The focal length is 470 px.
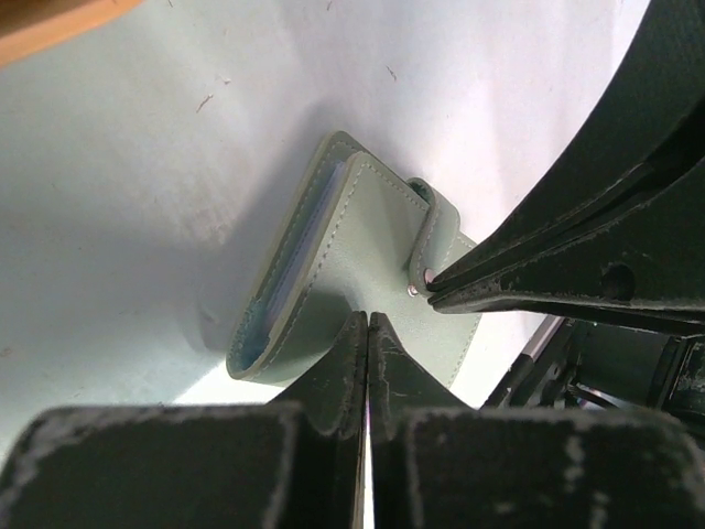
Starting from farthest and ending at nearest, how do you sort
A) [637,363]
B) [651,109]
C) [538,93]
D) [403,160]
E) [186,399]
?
[637,363], [538,93], [403,160], [186,399], [651,109]

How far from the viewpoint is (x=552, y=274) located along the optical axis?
108mm

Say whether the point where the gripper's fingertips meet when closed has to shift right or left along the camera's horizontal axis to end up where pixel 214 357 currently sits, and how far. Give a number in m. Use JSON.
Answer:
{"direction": "left", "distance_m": 0.045}

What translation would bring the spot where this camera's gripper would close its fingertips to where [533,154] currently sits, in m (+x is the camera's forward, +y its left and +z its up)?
(0.102, -0.093, 0.078)

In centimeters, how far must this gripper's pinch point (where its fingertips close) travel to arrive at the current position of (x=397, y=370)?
5.4

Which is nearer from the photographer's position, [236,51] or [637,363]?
[236,51]

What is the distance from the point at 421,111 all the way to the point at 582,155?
0.09 metres

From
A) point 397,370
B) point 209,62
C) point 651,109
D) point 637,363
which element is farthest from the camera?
point 637,363

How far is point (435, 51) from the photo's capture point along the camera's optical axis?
0.569 feet

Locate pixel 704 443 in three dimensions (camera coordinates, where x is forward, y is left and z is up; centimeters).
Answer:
(28.3, -22.0, -11.2)

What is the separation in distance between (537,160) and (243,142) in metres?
0.18

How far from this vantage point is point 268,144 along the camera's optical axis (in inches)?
5.27

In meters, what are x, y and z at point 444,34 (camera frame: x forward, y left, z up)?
(0.174, -0.034, 0.086)

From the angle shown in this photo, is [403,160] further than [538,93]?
No

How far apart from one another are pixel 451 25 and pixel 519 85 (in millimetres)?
64

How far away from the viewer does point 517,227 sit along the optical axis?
11.9 centimetres

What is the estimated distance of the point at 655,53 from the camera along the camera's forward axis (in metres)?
0.07

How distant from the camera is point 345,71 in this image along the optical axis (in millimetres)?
146

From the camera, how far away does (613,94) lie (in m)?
0.09

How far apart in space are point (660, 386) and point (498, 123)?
229 millimetres

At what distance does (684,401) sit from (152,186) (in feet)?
1.10

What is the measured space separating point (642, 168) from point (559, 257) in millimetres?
29

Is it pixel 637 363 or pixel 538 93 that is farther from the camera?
pixel 637 363

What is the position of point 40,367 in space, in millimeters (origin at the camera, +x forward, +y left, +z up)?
(107, 69, -23)

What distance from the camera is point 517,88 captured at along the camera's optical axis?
22.2 cm

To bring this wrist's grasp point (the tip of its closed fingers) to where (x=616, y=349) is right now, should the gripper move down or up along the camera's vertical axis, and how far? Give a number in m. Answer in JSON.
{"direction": "down", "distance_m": 0.045}

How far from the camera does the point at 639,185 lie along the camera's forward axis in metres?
0.08
